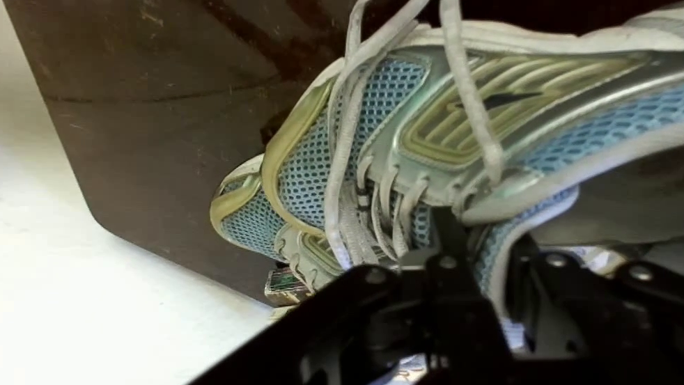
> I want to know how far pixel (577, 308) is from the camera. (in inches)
It's roughly 3.9 in from the lens.
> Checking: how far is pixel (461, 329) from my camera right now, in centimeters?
9.4 cm from the camera.
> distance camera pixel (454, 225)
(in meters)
It's 0.149 m away.
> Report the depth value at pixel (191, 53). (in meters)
I'd estimate 0.337 m.
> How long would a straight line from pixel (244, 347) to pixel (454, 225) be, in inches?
2.9 in
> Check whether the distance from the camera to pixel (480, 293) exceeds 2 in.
Yep
